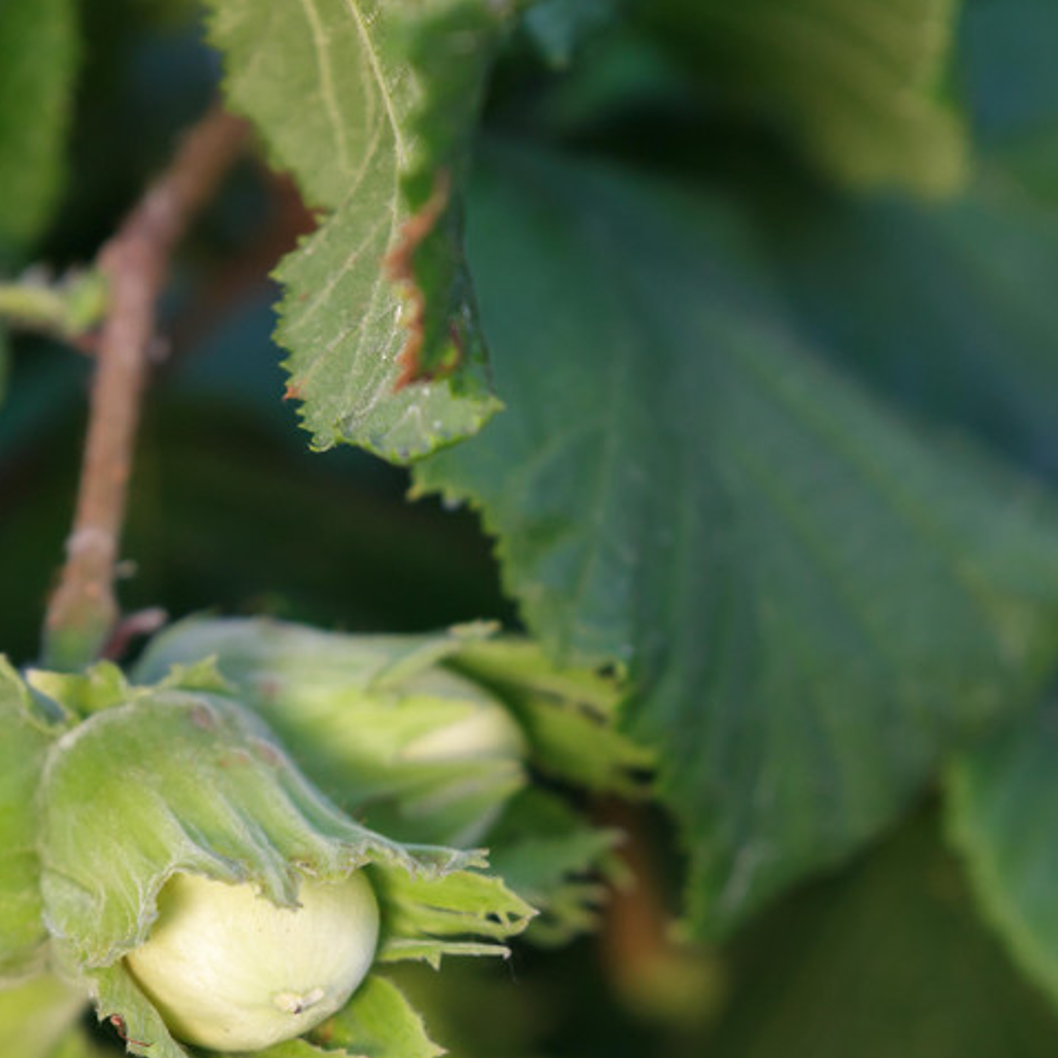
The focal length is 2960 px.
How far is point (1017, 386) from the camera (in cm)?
28.8
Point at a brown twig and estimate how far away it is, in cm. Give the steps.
Location: (127, 386)
Endpoints: (56, 667), (215, 109)
Size in pixels = √((215 - 56)² + (667 - 109)²) = 580 px
True size ≈ 3.9 cm
Depth = focal length × true size / size in pixels = 2960 × 3.9 / 580 = 19.9 cm
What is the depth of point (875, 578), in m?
0.221
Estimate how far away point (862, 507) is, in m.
0.223
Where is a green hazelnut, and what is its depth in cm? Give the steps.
Location: (255, 959)
Endpoints: (136, 981), (379, 935)
Size in pixels = √((379 - 136)² + (981 - 935)²) = 247 px
True size ≈ 1.4 cm
Depth = focal length × true size / size in pixels = 2960 × 1.4 / 247 = 16.8 cm
